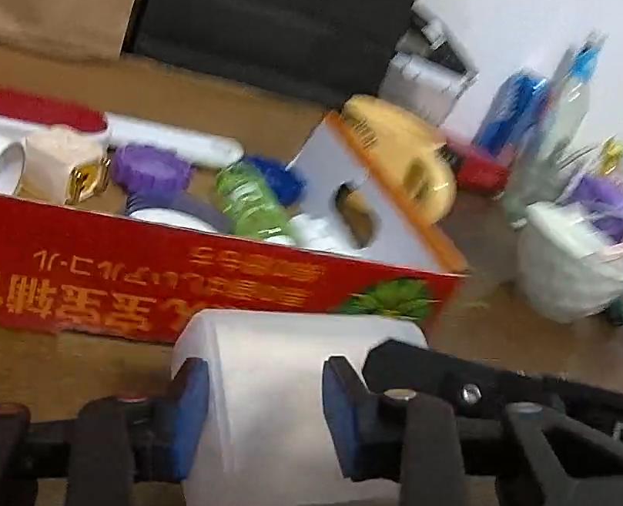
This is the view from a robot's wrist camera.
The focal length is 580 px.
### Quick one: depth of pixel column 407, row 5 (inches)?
The camera is separated from pixel column 407, row 5 by 21.1 in.

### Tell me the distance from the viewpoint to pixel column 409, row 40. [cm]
In this image, the depth of pixel column 409, row 40 is roughly 57.9 cm.

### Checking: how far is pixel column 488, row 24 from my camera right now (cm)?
Pixel column 488, row 24 lies at roughly 69.5 cm from the camera.

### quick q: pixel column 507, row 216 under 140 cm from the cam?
Yes.

